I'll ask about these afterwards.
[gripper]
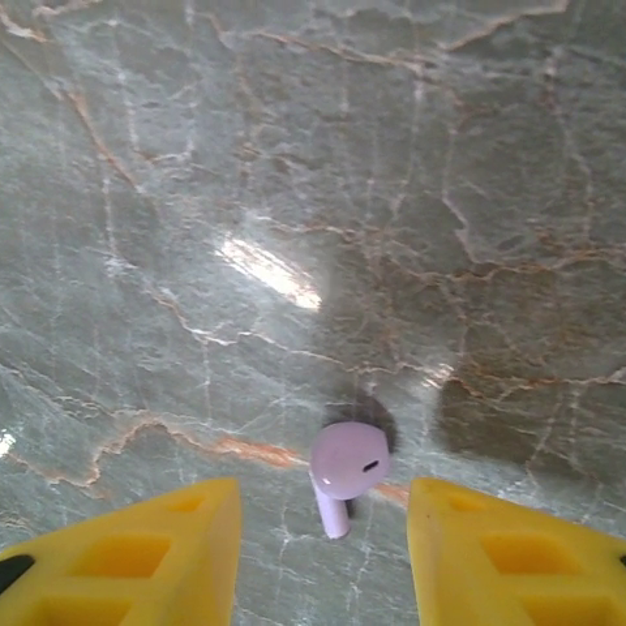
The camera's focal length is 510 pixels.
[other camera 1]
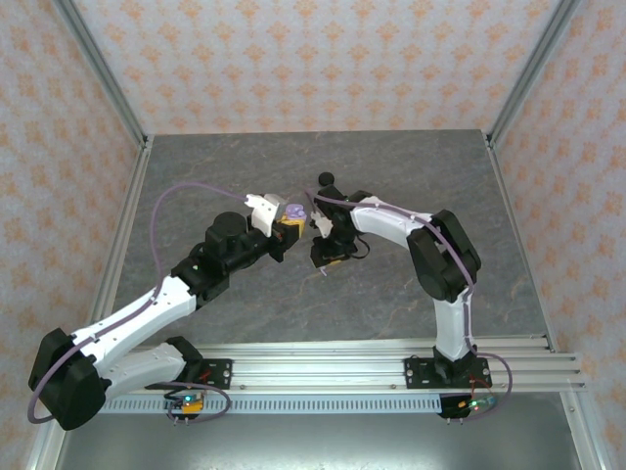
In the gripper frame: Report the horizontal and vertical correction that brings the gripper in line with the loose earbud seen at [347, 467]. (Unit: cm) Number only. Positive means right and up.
0.5, 0.1

